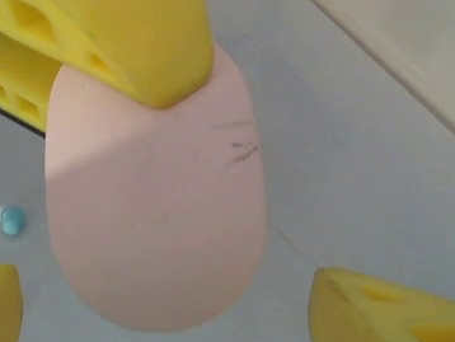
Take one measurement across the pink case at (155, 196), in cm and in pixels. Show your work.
Physical size ≈ 4.0 cm
Edge pixels: (143, 105), (174, 329)
Apparent size = √((174 - 143)² + (329 - 105)²) = 226 px
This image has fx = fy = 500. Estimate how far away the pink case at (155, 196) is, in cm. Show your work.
Depth = focal length · physical size / apparent size = 500 · 4.0 / 226 = 8.8 cm
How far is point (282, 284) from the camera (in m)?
0.369
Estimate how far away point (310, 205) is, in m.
0.439
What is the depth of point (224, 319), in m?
0.339
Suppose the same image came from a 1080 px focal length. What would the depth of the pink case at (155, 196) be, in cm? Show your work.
Depth = focal length · physical size / apparent size = 1080 · 4.0 / 226 = 19.1 cm
